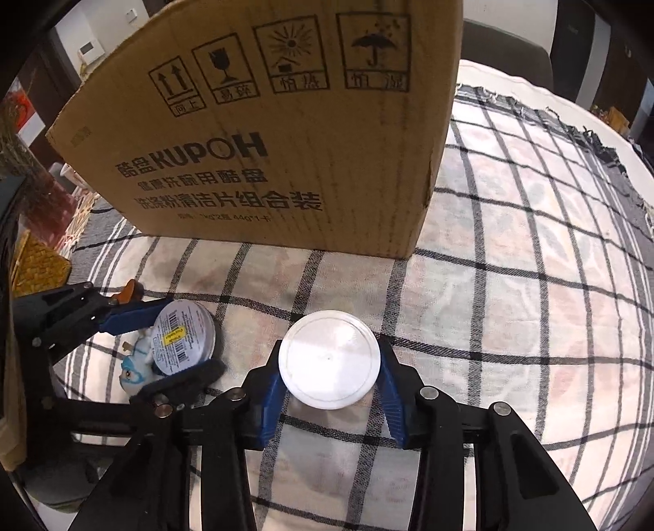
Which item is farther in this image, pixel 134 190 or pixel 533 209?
pixel 533 209

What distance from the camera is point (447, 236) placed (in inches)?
5.94

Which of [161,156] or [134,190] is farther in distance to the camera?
[134,190]

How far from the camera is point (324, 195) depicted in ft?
0.335

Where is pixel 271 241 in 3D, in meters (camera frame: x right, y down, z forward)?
(-0.038, -0.025, 0.157)

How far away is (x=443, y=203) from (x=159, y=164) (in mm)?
179

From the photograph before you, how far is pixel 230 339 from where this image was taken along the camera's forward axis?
0.468ft

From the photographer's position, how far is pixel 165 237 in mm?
187

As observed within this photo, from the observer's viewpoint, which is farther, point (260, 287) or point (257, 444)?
point (260, 287)

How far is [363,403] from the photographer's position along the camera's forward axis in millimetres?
119

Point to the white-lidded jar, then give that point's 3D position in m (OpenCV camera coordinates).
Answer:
[329,360], at (-0.001, 0.029, 0.091)

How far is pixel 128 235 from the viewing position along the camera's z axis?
201 mm

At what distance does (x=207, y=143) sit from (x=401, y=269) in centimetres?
12.1

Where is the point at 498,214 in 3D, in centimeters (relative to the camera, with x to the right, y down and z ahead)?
(12.5, -5.0, 15.3)

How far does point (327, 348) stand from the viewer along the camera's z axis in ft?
0.305

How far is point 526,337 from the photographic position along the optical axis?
0.117m

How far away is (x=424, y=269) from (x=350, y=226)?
0.182 feet
